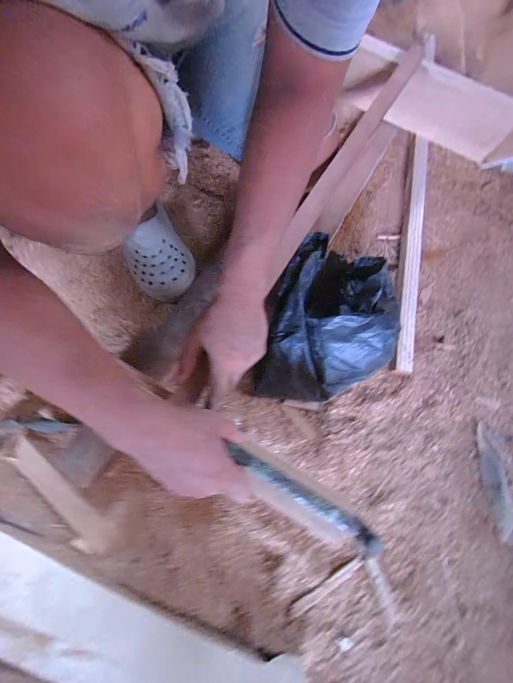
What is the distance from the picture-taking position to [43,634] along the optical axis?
37.8 centimetres

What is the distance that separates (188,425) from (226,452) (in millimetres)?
57

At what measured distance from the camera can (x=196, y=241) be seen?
2.140ft

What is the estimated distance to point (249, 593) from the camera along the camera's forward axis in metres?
0.442

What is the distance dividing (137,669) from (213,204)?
2.691ft

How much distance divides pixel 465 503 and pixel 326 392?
0.317 metres

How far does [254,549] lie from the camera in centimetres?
46.8

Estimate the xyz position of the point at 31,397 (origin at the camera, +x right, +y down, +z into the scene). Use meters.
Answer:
(-0.435, 0.108, 0.545)

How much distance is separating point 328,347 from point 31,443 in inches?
21.83

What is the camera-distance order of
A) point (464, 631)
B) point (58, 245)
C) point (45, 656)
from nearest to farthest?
point (58, 245) → point (45, 656) → point (464, 631)

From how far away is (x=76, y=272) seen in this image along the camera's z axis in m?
0.607

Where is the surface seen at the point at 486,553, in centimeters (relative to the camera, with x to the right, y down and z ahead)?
(39.2, 36.2, 47.9)

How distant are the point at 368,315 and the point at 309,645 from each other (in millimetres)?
510

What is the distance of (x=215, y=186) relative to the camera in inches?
26.81

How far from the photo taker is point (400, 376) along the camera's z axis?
54.4cm

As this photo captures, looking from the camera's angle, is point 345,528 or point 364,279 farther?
point 364,279

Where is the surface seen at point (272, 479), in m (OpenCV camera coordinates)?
(0.019, 0.170, 0.346)

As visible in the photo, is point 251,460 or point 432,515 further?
point 432,515

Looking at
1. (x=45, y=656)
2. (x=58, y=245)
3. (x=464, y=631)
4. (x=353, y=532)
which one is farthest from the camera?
(x=464, y=631)

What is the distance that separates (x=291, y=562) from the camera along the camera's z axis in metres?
0.451

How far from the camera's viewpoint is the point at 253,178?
13.26 inches

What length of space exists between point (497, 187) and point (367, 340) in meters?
0.690

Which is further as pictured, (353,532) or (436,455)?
(436,455)
